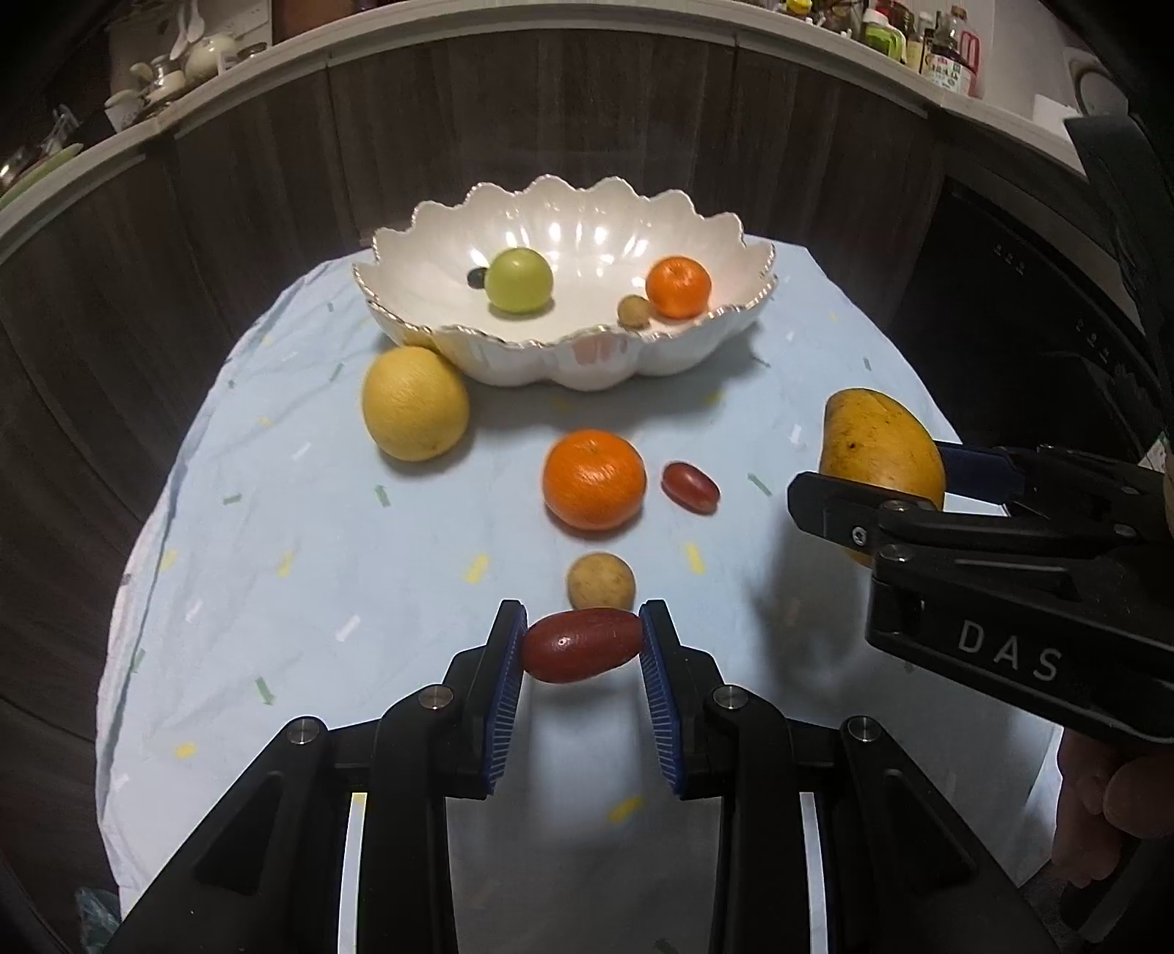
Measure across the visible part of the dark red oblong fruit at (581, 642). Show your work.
True size: about 1.8 cm
Endpoints: (578, 610), (586, 678)
Apparent size = sqrt((586 - 578)^2 + (678 - 610)^2) = 68 px
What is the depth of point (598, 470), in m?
0.184
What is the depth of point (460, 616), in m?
0.176
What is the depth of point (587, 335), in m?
0.183
